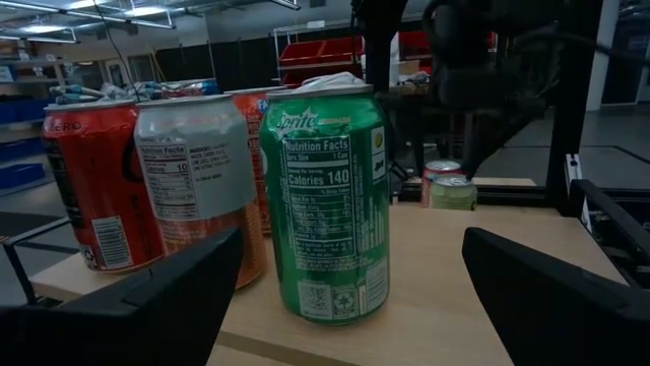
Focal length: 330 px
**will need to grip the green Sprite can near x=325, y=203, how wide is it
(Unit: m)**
0.06 metres.

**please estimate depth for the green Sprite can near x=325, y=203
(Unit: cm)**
15 centimetres.

